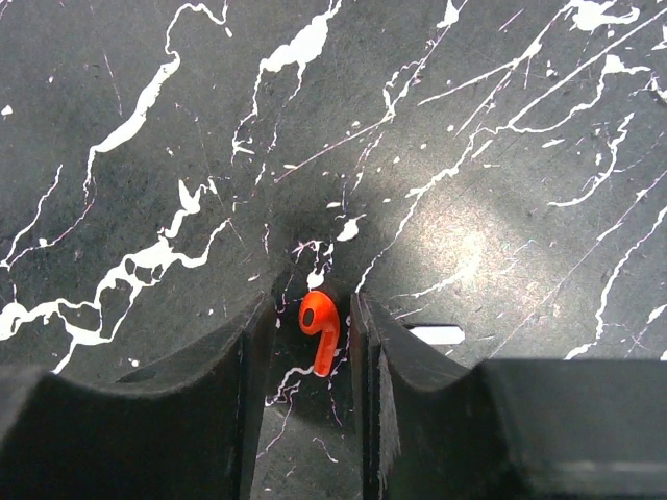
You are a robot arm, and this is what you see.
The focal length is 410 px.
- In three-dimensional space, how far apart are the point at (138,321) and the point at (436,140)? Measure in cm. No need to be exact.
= 13
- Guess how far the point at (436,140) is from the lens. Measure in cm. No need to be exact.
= 15
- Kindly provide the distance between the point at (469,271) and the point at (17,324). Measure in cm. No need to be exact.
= 18
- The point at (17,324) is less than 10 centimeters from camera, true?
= Nope.
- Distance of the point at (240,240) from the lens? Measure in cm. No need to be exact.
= 16
